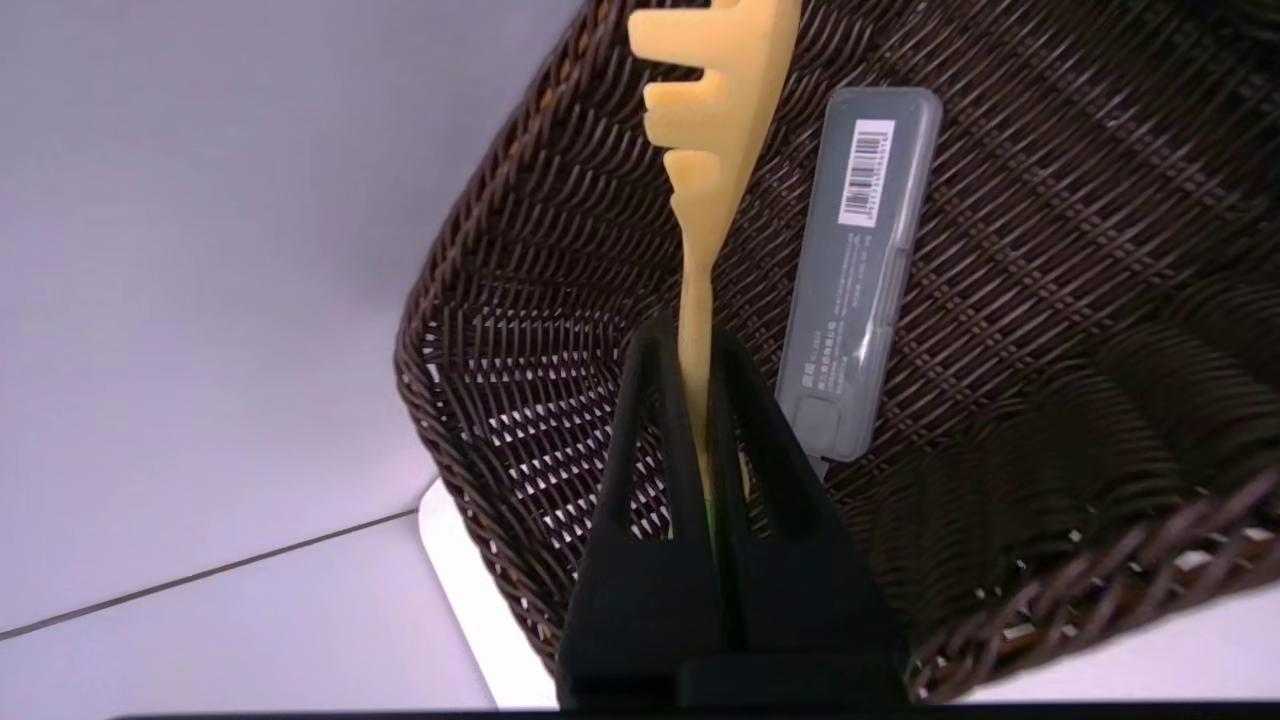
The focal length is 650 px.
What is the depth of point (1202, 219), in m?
0.177
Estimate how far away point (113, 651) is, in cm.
34.1
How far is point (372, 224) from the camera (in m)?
0.230
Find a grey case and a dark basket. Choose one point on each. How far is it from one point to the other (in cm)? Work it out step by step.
Grey case: at (861, 269), depth ≈ 21.8 cm
Dark basket: at (500, 250), depth ≈ 23.8 cm
Gap across the image ≈ 12.7 cm
Depth gap = 23.8 - 21.8 = 2.0 cm
Total distance = sqrt(gap across the image^2 + depth gap^2) = sqrt(12.7^2 + 2.0^2) = 12.9 cm
